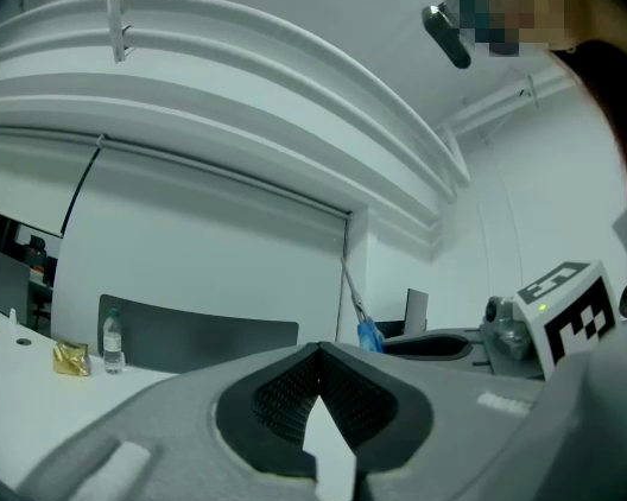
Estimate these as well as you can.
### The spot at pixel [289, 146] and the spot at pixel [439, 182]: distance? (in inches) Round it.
47 inches.

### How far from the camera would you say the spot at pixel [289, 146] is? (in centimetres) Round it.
103 centimetres.

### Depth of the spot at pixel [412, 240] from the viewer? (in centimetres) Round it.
157 centimetres.

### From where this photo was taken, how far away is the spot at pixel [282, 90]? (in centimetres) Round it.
94 centimetres.

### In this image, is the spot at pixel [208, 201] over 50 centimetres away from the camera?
Yep.

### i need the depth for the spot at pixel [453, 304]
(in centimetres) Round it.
144 centimetres.

